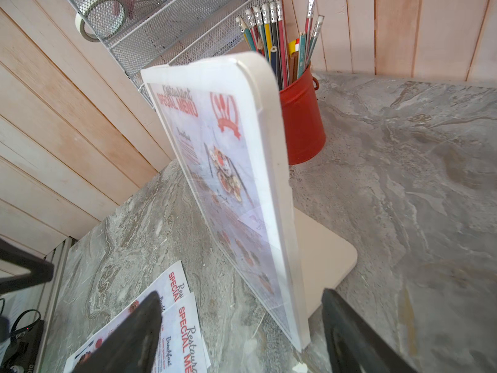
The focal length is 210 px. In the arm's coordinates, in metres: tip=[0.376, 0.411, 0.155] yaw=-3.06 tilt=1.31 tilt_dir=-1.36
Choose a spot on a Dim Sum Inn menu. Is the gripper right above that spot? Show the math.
Dim Sum Inn menu: at (182, 355)
Spot straight below the gripper: (315, 360)
Offset right in the picture ≈ -0.147 m
Offset up in the picture ≈ 0.012 m
Picture right, in the arm's axes = (cos(yaw), sin(yaw)) = (cos(-3.06), sin(-3.06)) = (-0.997, -0.082)
Picture up, in the arm's axes = (-sin(yaw), cos(yaw)) = (0.082, -0.997)
Move = offset right · picture right + offset up · picture up = -0.147 · (-0.997, -0.082) + 0.012 · (0.082, -0.997) = (0.148, 0.000) m
Target = tip + move = (0.376, 0.411) + (0.148, 0.000) = (0.524, 0.411) m
Length of the move = √(0.148² + 0.000²) = 0.148 m
Lined up (within 0.02 m)? 0.148 ≥ 0.02, so no
